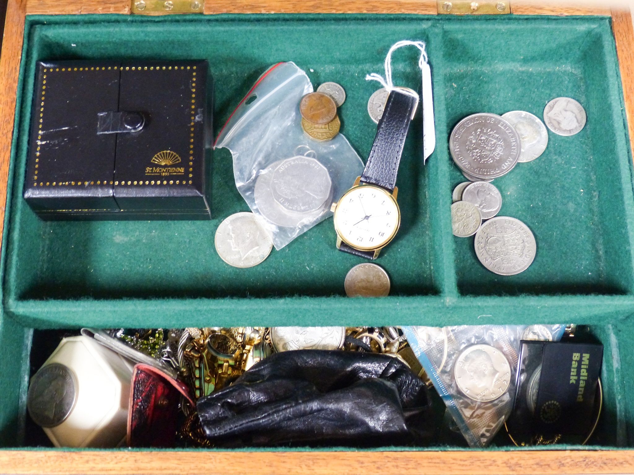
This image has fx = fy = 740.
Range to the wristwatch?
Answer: 38.7 centimetres
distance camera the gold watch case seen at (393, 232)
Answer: 37.7 centimetres
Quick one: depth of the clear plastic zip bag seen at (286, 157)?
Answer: 41.2 centimetres
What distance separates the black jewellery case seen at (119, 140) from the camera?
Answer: 37.5 centimetres
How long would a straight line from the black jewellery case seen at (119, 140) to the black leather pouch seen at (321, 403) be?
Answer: 16.6 centimetres
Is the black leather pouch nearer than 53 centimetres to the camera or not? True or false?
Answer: true
